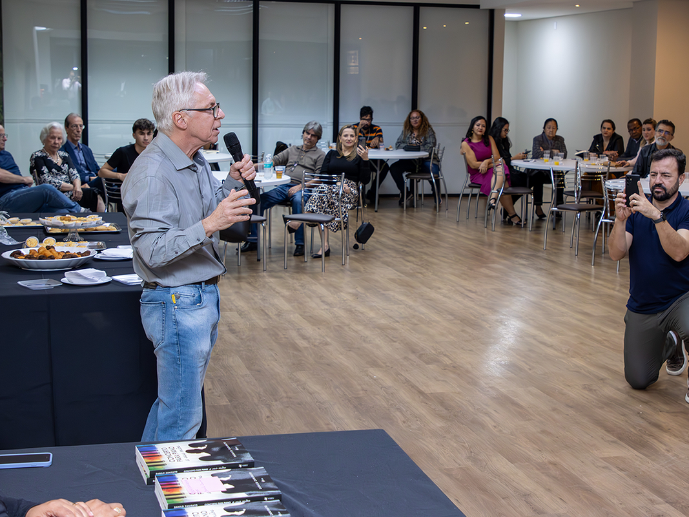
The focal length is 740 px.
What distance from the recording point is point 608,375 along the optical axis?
4.33 metres

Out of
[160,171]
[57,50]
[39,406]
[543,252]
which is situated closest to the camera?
[160,171]

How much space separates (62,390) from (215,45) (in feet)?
33.2

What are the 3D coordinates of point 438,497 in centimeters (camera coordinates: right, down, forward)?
(21, 54, 168)

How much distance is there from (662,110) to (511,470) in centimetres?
1017

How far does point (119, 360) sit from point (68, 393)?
0.77ft

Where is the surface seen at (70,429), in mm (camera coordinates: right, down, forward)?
(-1091, 680, 2958)

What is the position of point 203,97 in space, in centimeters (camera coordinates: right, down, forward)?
(-46, -52, 241)

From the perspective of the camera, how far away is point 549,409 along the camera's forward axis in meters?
3.83

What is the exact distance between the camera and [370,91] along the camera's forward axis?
42.0 feet

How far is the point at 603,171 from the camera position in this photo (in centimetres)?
897

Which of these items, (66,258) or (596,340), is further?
(596,340)

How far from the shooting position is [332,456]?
73.3 inches

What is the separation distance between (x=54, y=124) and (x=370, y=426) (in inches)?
216

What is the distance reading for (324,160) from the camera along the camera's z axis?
7920mm

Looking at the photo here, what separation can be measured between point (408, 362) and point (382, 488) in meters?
2.87

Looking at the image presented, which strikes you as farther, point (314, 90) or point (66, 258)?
point (314, 90)

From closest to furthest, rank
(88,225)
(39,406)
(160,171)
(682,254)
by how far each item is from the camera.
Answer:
(160,171) < (39,406) < (682,254) < (88,225)

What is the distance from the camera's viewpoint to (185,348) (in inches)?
96.8

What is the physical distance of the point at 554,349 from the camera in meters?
4.82

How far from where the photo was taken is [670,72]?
11.7 metres

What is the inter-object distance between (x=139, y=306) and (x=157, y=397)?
15.2 inches

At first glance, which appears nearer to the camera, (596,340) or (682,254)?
(682,254)
